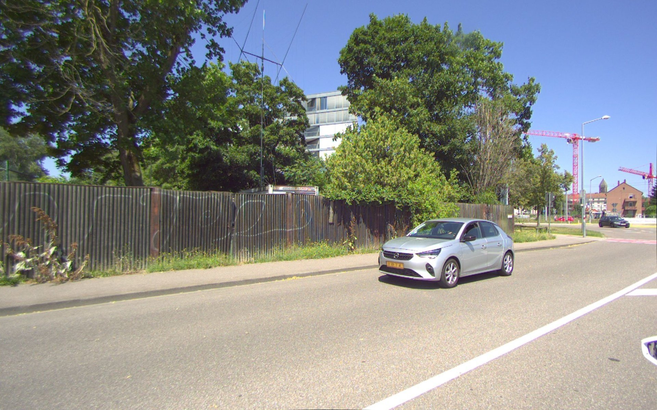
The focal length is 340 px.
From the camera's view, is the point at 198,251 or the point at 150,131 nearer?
the point at 198,251

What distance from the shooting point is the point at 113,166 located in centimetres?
1937

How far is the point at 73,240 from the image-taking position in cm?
776

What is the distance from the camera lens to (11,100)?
1233cm

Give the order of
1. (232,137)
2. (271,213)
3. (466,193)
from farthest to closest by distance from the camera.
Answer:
(232,137), (466,193), (271,213)

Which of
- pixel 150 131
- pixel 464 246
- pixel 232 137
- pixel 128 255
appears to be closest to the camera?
pixel 464 246

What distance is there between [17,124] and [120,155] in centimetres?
376

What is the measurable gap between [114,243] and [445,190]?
15.0 metres

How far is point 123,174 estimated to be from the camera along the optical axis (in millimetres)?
16311

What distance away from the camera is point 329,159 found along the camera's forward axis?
1719 cm

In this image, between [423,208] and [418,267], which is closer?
[418,267]

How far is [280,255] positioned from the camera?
10.4 m

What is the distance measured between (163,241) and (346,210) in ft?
20.5

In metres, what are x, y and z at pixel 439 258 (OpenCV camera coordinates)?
(2.35, 1.07, 7.32)

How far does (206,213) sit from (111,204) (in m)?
2.23

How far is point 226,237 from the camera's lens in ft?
32.3

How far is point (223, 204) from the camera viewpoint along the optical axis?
960cm

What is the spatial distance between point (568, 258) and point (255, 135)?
24.0 meters

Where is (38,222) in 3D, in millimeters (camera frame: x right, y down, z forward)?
(-6360, 324, 7332)

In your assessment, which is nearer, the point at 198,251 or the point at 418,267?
the point at 418,267

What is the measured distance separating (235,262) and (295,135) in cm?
2013

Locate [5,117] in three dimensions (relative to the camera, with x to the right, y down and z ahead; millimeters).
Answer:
(-12095, -3238, 12533)

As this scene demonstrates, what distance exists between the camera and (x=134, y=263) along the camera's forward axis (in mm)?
8333
